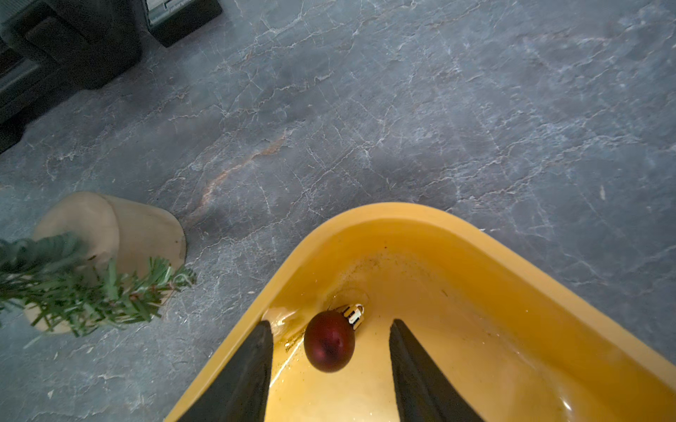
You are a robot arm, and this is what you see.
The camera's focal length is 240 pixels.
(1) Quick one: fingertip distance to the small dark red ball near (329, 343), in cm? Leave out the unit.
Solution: 3
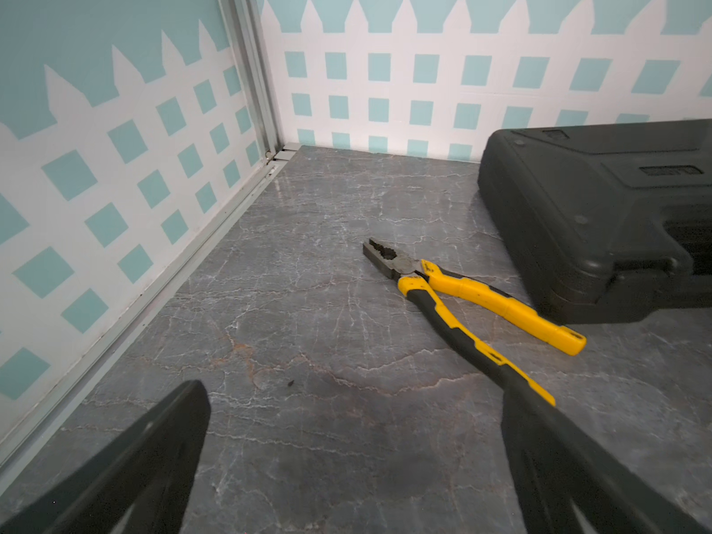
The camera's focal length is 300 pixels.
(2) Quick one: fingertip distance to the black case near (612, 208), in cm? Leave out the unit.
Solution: 22
